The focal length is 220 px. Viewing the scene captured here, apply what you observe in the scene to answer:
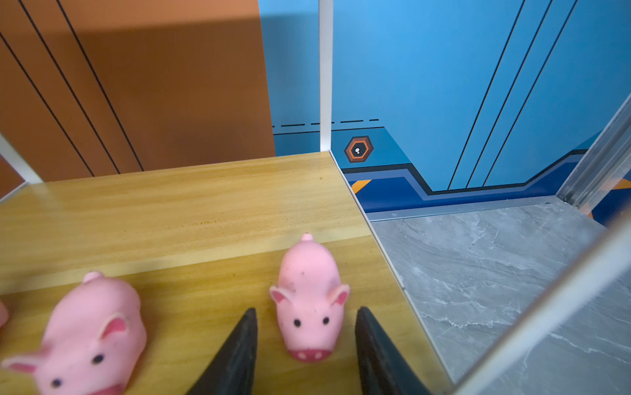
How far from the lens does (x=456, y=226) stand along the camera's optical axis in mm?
375

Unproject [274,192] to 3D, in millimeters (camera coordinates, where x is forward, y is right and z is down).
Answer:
(188, -28, -1)

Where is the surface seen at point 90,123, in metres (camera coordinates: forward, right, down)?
(0.297, -0.291, -0.087)

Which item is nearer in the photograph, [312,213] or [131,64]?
[312,213]

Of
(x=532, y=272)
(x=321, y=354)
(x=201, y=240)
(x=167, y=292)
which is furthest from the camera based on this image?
(x=532, y=272)

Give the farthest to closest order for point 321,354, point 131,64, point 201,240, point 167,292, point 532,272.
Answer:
1. point 532,272
2. point 131,64
3. point 201,240
4. point 167,292
5. point 321,354

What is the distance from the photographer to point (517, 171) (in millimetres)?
423

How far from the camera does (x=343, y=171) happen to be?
1.243 feet

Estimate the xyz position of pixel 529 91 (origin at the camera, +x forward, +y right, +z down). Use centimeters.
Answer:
(33.7, 33.8, -14.5)

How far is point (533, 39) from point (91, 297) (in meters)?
0.50

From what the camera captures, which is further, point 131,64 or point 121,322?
point 131,64

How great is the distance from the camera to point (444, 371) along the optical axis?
0.09 metres

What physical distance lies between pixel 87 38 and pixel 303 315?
1.174ft

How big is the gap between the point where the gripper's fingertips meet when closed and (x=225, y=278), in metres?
0.06

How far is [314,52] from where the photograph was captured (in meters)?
0.28

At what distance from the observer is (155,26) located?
0.810 feet

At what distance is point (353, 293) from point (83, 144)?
40.4 centimetres

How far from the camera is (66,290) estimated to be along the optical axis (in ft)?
0.40

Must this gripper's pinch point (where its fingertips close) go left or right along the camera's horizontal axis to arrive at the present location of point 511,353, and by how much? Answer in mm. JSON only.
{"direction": "right", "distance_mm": 51}

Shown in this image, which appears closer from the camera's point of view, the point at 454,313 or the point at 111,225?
the point at 111,225

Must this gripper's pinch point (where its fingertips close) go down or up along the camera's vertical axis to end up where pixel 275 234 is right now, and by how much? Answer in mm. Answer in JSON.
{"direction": "up", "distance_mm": 25}

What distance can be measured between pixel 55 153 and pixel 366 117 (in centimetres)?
44.8

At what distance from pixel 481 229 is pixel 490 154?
0.13m

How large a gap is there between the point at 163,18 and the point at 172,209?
0.21 metres

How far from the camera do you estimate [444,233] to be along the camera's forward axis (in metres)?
0.36

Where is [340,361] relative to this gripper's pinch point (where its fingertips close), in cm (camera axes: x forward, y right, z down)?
(0.0, 1.5, 1.6)

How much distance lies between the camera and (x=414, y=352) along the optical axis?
3.76 inches
